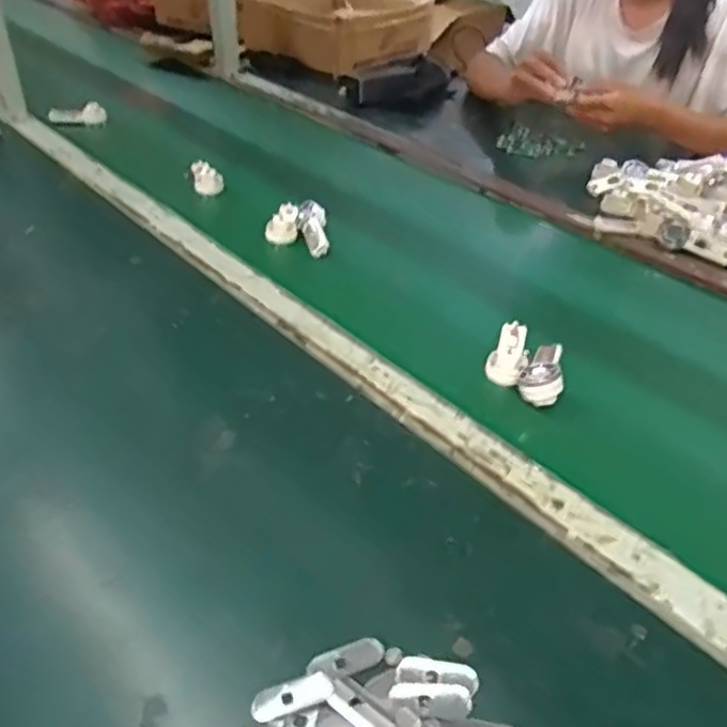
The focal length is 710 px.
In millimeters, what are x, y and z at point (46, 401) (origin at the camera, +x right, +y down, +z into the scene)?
(-281, 34, 626)

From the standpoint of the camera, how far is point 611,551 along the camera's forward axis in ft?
1.725

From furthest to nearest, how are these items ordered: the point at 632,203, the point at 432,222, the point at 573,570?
the point at 432,222 → the point at 632,203 → the point at 573,570

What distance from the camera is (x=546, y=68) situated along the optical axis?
3.426 feet

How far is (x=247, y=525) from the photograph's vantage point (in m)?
0.555

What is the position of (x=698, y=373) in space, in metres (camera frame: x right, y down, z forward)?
(0.460, 0.014, 0.967)

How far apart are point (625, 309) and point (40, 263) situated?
0.774 m

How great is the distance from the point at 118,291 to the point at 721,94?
982mm

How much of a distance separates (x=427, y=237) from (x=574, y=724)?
0.748 metres

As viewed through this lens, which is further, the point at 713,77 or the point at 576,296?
the point at 713,77

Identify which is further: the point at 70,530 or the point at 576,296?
the point at 576,296

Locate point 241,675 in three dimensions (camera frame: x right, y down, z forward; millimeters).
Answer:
(-80, 202, 458)

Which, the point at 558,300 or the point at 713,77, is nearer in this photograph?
the point at 558,300

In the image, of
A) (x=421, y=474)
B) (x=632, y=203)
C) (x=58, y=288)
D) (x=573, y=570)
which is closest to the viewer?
(x=573, y=570)

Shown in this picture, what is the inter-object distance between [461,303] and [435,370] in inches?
4.34

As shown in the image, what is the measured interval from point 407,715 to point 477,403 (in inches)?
26.20

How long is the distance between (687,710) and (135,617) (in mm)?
362

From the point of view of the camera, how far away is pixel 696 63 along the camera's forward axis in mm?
1133

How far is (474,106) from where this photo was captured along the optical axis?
1.356m

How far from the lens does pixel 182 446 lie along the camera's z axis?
1.999ft

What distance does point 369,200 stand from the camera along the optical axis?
1115 mm

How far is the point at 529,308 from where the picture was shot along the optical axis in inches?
40.51

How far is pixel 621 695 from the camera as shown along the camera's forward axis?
43.9 cm
